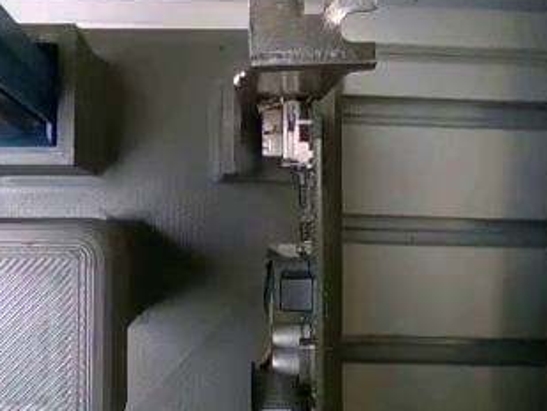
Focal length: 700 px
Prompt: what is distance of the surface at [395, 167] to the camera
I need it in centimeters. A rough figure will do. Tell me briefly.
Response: The surface at [395, 167] appears at a camera distance of 24 centimeters.

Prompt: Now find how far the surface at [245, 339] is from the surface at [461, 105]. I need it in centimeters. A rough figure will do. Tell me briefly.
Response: As the crow flies, the surface at [461, 105] to the surface at [245, 339] is 11 centimeters.

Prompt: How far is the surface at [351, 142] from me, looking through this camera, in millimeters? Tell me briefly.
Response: The z-distance from the camera to the surface at [351, 142] is 235 millimeters.

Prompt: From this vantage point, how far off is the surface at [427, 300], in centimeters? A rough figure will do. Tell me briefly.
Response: The distance from the camera to the surface at [427, 300] is 24 centimeters.

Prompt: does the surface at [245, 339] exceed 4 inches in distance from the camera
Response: Yep

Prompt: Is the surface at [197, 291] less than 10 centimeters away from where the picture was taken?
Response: Nope

